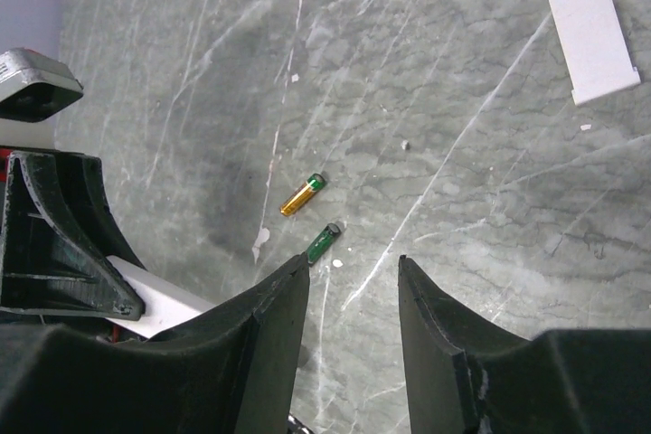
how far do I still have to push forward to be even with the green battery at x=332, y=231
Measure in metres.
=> 0.083
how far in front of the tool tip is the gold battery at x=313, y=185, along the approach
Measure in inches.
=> 4.4
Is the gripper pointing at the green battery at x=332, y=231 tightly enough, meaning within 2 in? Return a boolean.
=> False
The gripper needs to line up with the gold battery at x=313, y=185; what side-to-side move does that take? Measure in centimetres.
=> 3.2 to the left
